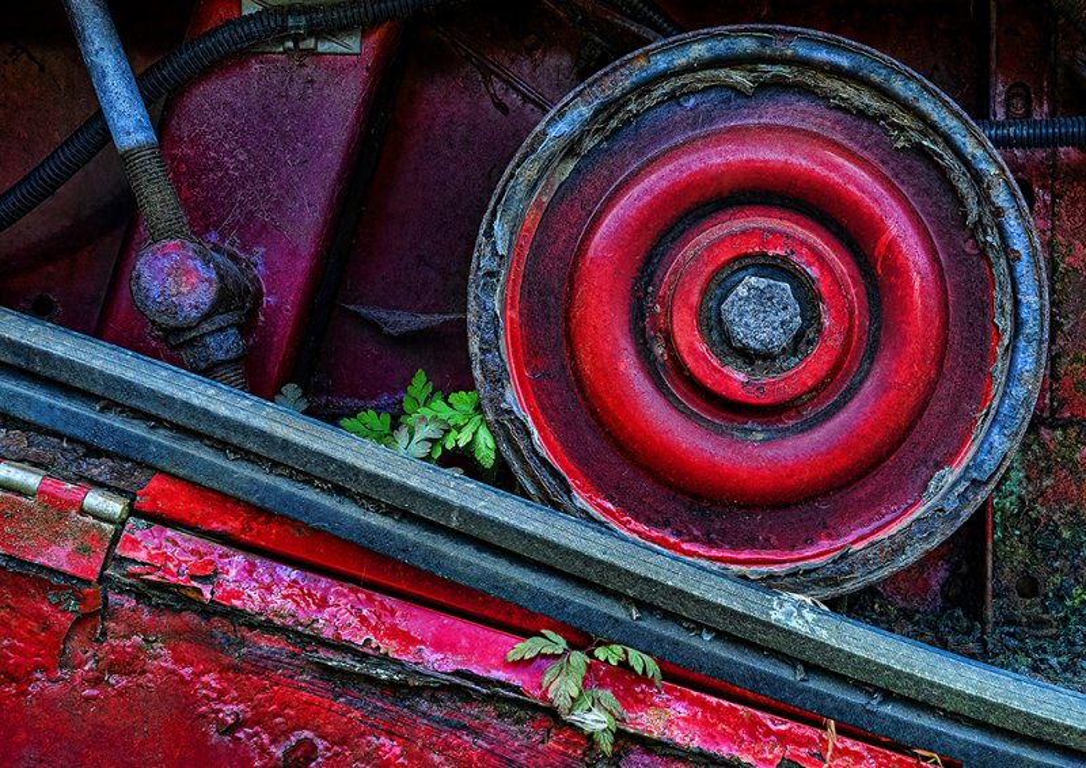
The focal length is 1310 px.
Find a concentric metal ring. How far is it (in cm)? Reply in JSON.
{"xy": [801, 212], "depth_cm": 25.3}
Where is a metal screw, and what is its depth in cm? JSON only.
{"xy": [762, 315], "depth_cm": 24.6}
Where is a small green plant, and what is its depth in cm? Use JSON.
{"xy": [429, 425], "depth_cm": 27.1}
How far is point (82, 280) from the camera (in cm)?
31.9
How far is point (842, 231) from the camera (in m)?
0.252
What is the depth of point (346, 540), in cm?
22.1
